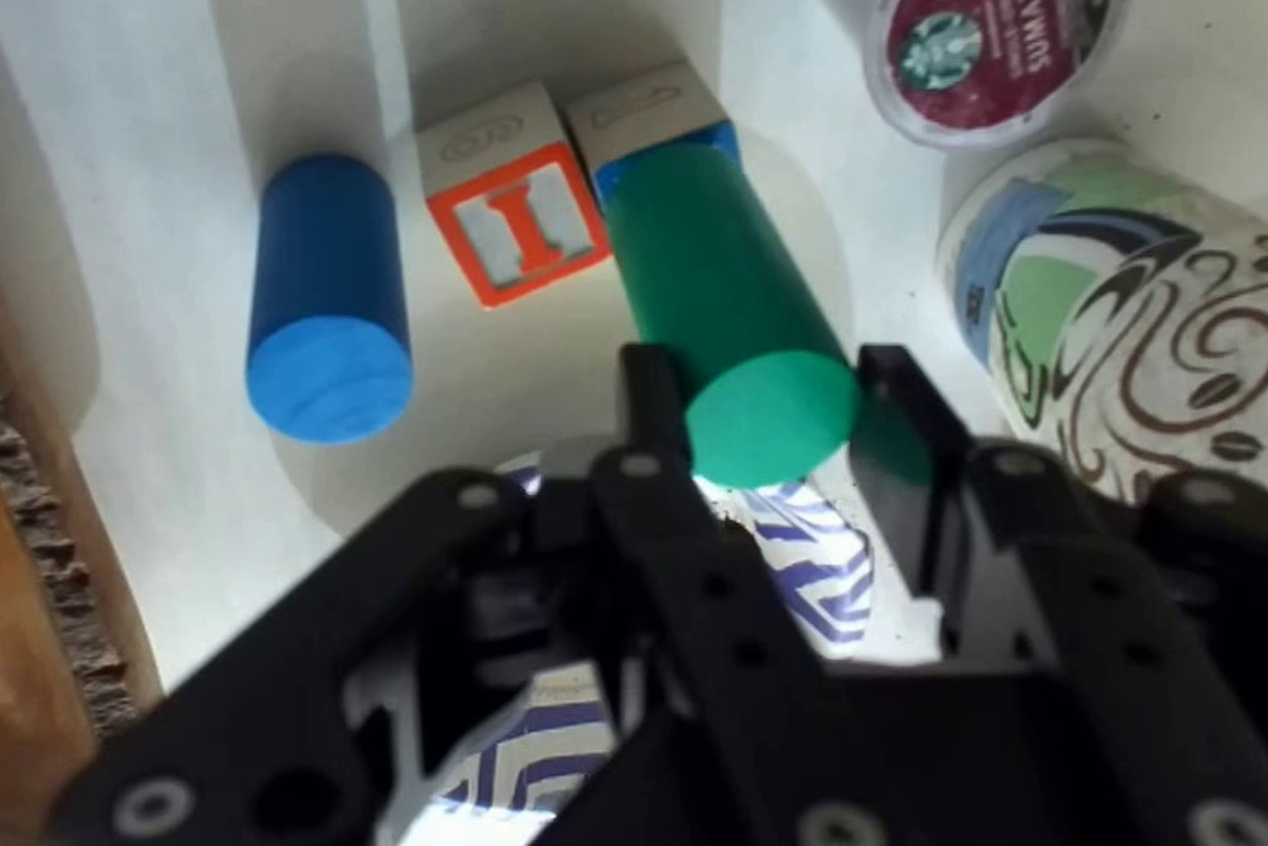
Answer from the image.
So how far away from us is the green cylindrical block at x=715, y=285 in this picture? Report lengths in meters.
about 0.169 meters
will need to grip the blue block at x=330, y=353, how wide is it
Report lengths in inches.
about 1.1 inches
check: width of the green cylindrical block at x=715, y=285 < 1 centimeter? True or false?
false
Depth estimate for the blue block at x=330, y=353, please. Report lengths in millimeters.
about 189 millimeters
